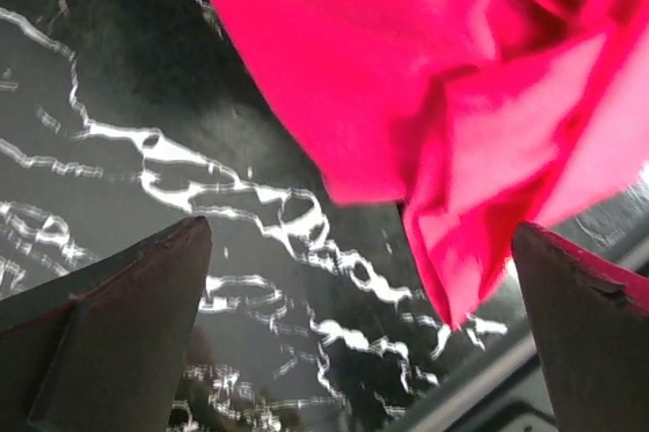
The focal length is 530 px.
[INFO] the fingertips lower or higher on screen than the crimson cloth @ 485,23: lower
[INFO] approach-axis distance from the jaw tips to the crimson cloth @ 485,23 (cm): 3.1
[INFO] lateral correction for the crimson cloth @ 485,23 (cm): right: 3.1
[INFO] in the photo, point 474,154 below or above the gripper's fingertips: above
